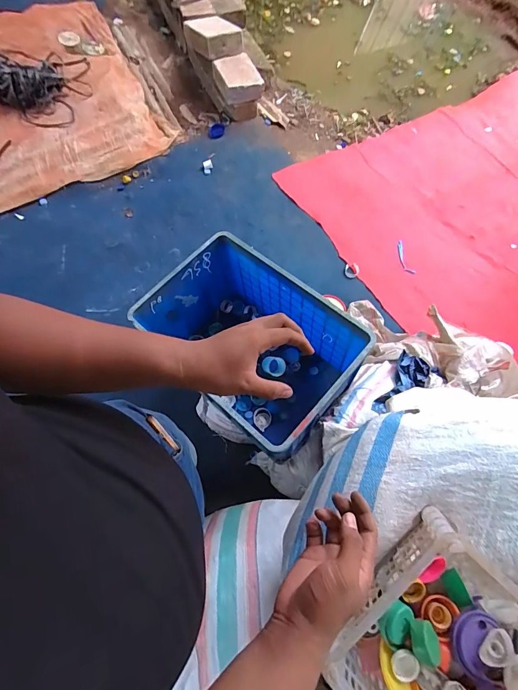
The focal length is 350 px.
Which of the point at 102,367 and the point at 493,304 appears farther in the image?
the point at 493,304

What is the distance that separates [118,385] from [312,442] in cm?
91.1

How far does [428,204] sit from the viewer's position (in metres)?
2.05

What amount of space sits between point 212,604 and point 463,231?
7.002 ft

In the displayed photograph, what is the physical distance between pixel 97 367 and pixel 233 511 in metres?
0.86

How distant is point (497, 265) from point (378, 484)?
69.76 inches

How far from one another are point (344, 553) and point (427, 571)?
0.35m

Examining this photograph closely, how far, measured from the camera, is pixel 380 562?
2.075ft

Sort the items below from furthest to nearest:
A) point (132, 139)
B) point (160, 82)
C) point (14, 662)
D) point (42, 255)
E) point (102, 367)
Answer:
point (160, 82) → point (132, 139) → point (42, 255) → point (102, 367) → point (14, 662)

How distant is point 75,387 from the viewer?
15.84 inches

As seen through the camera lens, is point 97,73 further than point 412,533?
Yes

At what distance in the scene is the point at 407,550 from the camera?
23.56 inches

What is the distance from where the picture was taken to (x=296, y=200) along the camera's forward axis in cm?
189.0

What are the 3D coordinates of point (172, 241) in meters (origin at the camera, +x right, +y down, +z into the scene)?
(-0.426, -0.512, 1.748)

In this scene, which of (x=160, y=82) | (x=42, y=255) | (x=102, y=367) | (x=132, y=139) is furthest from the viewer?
(x=160, y=82)

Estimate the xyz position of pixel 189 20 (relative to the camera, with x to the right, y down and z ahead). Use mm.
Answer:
(-392, -1829, 1999)

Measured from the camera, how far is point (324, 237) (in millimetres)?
1804

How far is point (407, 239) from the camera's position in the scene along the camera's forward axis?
1.88m

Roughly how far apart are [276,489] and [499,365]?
98.1cm

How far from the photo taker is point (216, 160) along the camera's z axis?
1.89 metres

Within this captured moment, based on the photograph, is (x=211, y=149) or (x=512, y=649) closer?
(x=512, y=649)

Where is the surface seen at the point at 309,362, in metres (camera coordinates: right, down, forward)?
(0.191, 0.067, 1.331)

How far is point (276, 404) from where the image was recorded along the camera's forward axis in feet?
4.14
